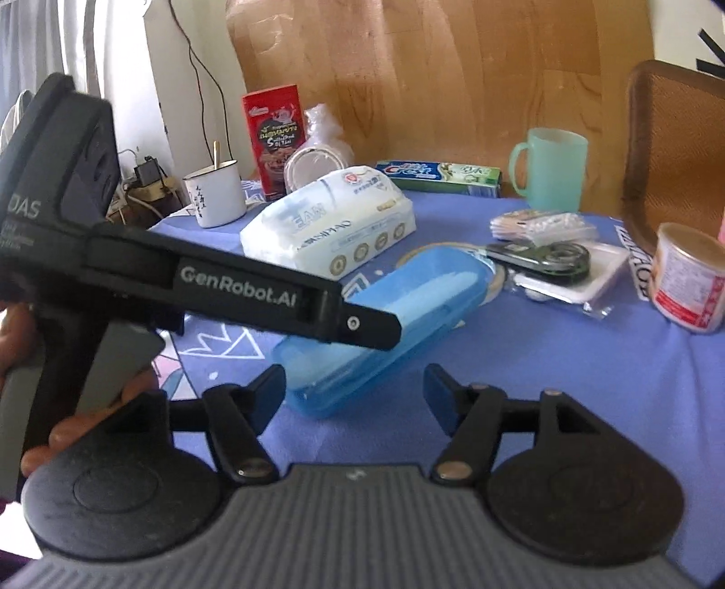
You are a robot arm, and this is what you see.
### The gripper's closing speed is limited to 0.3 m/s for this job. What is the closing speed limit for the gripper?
The closing speed limit is 0.3 m/s.

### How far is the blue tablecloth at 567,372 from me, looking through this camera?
Around 16.3 centimeters.

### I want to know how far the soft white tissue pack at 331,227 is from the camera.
Around 27.6 centimeters.

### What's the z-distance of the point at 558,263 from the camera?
Around 21.1 centimeters.

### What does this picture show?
A hand-held gripper is in front of a table with a blue cover, which holds a blue tray, a white soft pack, mugs, a can and other small household items.

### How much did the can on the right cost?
I can't tell its price from the photo.

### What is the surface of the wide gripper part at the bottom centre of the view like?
It is ridged, with many parallel grooves.

